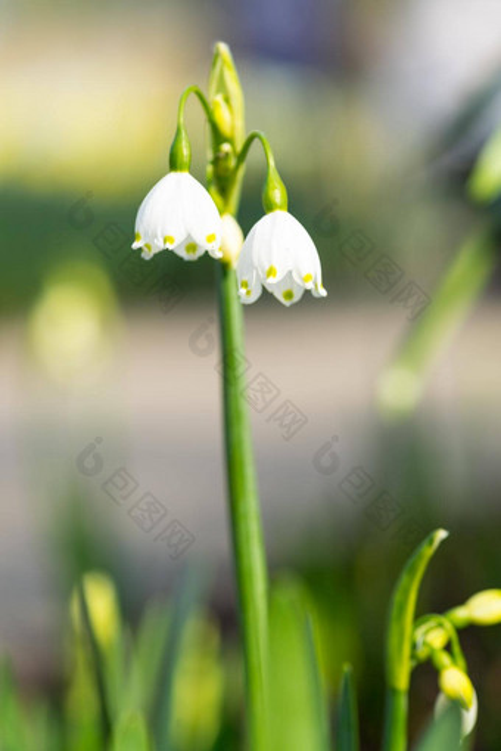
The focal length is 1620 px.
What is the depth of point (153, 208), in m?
0.327
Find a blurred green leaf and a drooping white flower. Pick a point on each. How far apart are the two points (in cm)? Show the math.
Blurred green leaf: pixel (407, 613), depth ≈ 32.6 cm
Drooping white flower: pixel (279, 260), depth ≈ 32.6 cm
Difference in the image plane ≈ 7.5 cm
Depth difference = 32.6 - 32.6 = 0.0 cm
Distance = sqrt(difference in the image plane^2 + depth difference^2) = sqrt(7.5^2 + 0.0^2) = 7.5 cm
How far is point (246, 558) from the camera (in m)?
0.332
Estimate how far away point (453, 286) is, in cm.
46.7
